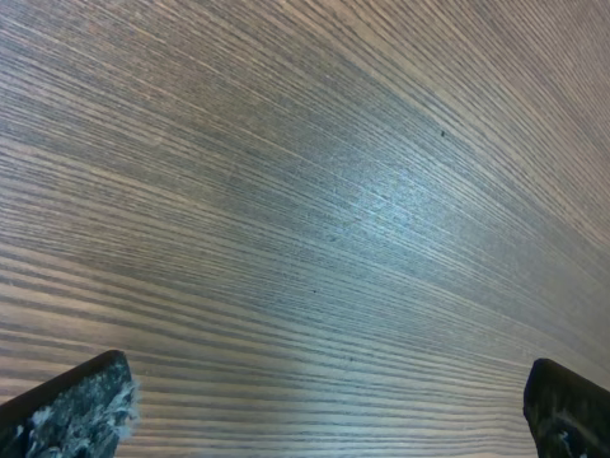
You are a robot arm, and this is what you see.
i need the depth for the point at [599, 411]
6.7 cm.
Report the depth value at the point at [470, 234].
24.9 cm.
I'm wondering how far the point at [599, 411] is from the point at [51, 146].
16.5 cm.
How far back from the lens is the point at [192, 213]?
17.2 cm.
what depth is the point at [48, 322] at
16.6 cm.
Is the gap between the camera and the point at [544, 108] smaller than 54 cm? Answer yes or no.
Yes.
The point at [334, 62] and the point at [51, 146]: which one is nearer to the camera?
The point at [51, 146].
